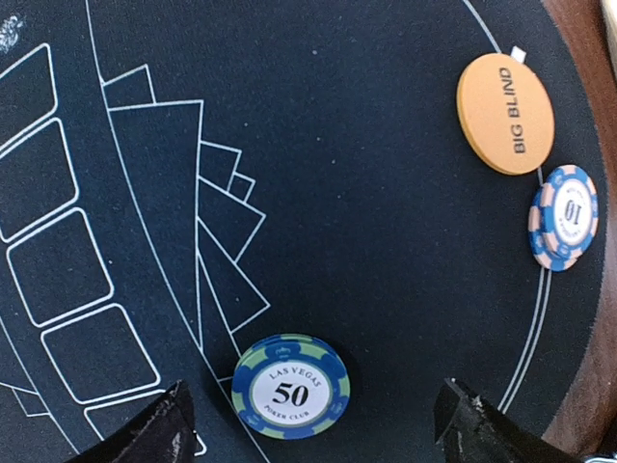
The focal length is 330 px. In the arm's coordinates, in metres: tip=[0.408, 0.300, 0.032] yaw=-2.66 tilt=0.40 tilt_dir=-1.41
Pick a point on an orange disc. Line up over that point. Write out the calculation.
Orange disc: pixel (504, 106)
Going straight down, the gripper lands at: (315, 392)
Gap right in the picture ≈ 0.074 m
Gap up in the picture ≈ 0.099 m
Picture right, in the arm's axes = (cos(yaw), sin(yaw)) = (cos(-2.66), sin(-2.66)) = (-0.886, -0.463)
Picture up, in the arm's axes = (-sin(yaw), cos(yaw)) = (0.463, -0.886)
Move = gap right × picture right + gap up × picture up = 0.074 × (-0.886, -0.463) + 0.099 × (0.463, -0.886) = (-0.020, -0.122) m
New position = tip + move = (0.408, 0.300) + (-0.020, -0.122) = (0.388, 0.178) m
Length of the move = √((-0.020)² + (-0.122)²) = 0.124 m
Lined up before the move (within 0.02 m)? 0.124 ≥ 0.02, so no
